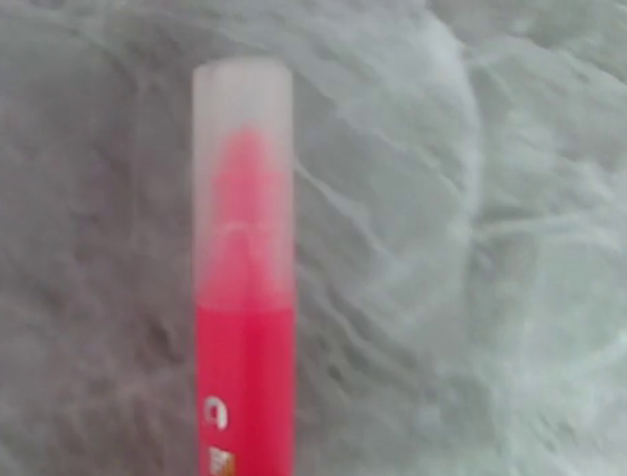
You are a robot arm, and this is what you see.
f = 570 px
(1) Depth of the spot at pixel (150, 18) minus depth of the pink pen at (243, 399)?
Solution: Depth difference is 0.031 metres.
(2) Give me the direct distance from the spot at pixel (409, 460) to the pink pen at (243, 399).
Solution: About 0.062 metres apart.
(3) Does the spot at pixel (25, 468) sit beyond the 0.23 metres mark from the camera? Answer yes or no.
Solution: No.
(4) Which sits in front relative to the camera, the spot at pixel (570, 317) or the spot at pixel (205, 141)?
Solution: The spot at pixel (205, 141) is closest.
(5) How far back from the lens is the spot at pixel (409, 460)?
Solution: I'd say 0.123 metres.
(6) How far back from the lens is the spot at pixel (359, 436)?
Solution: Roughly 0.120 metres.
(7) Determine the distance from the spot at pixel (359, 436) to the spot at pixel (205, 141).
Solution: Close to 0.074 metres.
